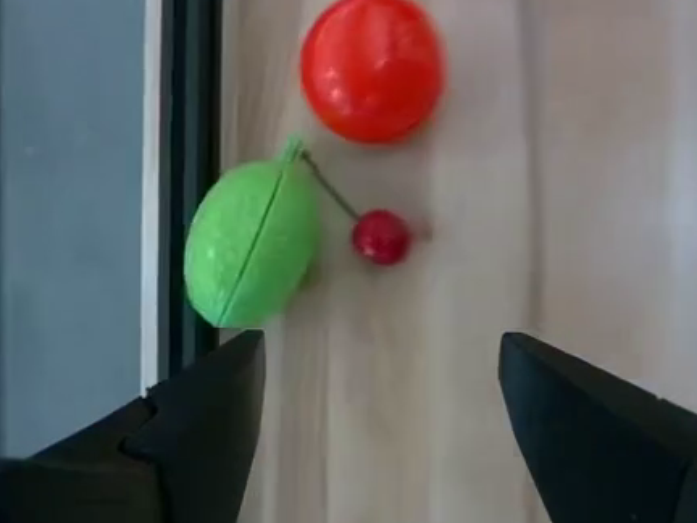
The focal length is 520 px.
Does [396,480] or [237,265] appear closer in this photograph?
[237,265]

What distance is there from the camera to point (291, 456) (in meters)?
0.23

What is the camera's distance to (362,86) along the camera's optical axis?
0.18 metres

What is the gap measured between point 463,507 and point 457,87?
0.561ft

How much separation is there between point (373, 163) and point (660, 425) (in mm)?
171

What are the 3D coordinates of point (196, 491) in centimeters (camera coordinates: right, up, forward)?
(-2.0, -3.0, 6.7)

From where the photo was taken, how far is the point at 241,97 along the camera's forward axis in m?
0.24

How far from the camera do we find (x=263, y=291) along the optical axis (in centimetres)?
19.9

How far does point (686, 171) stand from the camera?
7.60 inches

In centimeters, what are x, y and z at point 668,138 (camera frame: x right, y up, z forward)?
(11.9, 4.6, 19.5)

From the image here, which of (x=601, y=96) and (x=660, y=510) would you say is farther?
(x=601, y=96)

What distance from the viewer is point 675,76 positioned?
0.638 feet

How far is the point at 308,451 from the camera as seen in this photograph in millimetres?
229

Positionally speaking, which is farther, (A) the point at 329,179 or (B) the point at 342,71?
(A) the point at 329,179

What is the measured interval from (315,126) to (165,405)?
0.18 metres

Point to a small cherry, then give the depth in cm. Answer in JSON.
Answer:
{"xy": [379, 236], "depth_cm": 20.4}

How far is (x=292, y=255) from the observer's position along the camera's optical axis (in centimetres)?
20.3

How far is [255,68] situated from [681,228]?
0.613ft
